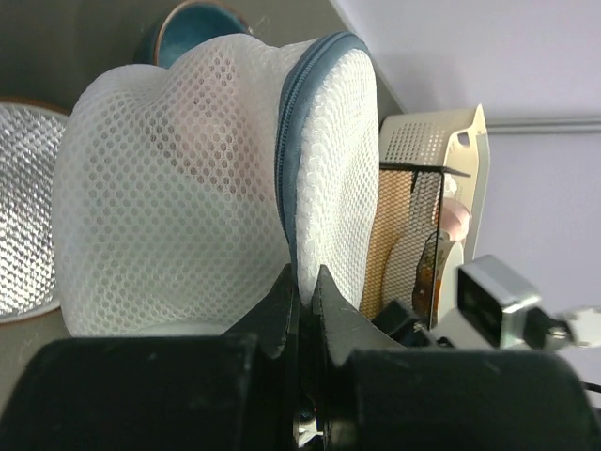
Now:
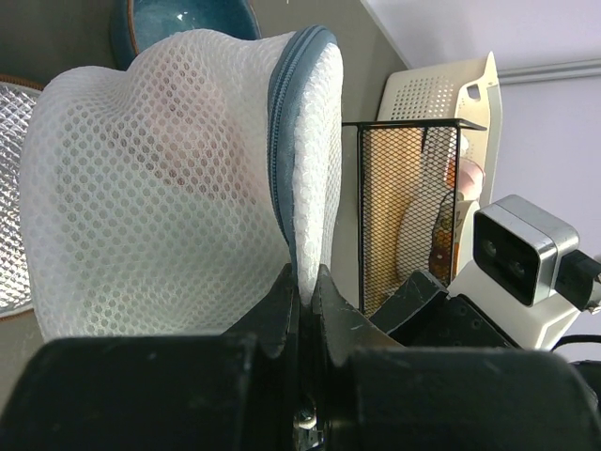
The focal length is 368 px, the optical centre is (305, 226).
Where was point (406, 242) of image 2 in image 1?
[391, 276]
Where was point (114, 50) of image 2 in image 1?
hidden
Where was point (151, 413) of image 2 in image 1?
on the gripper
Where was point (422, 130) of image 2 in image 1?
[411, 173]
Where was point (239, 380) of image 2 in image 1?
on the gripper
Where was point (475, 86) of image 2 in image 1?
[465, 134]
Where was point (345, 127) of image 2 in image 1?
hidden
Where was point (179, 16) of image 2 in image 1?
hidden
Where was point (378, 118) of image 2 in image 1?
hidden
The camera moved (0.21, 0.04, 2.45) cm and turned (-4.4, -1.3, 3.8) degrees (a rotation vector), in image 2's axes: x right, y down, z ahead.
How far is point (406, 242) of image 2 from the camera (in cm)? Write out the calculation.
In image 1: (391, 276)
Lens distortion: small
Corrected for the turn = (391, 276) rotated by (4.4, 1.3, -3.8) degrees = (401, 242)
Shift in x = 401 - 406 = -5 px, too small to triangulate
Depth by eye ≈ 42.4 cm
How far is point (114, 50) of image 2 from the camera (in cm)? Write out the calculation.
In image 1: hidden, so can't triangulate
Depth by eye ≈ 29.4 cm
